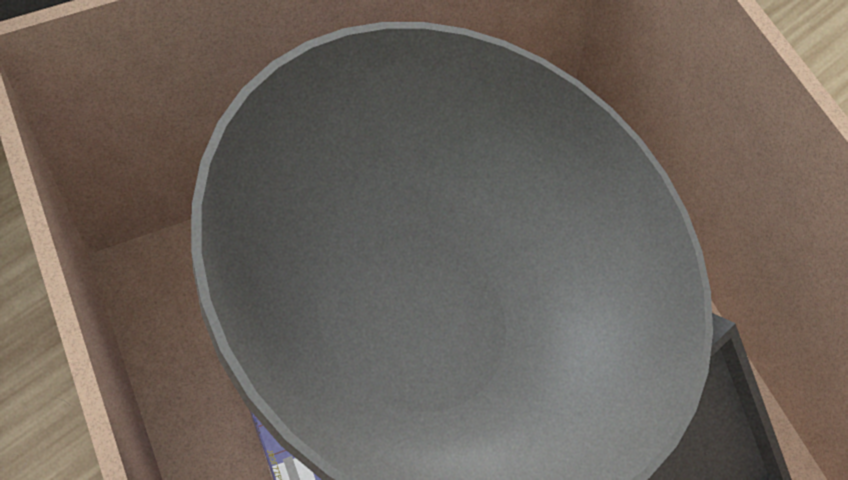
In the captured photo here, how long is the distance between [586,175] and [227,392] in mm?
214

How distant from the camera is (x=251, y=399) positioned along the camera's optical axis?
33.4 cm

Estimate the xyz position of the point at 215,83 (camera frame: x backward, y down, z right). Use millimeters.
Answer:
(-526, -73, -97)

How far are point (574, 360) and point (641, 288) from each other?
3.8 centimetres

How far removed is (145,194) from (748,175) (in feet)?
0.960

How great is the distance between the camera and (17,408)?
0.549 metres

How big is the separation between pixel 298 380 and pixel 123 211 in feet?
0.712

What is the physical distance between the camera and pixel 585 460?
399 mm

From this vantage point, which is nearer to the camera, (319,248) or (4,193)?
(319,248)

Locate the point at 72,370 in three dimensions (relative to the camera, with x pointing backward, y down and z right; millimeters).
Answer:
(-375, 43, -116)

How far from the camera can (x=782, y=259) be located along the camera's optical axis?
19.82 inches

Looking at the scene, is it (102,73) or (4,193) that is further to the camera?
(4,193)

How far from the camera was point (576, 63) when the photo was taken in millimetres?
636

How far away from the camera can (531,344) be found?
1.452ft

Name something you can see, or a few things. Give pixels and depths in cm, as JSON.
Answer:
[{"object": "bowl", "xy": [448, 265], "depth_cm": 44.7}]

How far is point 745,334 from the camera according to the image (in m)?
0.561

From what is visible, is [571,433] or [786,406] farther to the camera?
[786,406]

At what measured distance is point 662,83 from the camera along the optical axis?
553 millimetres
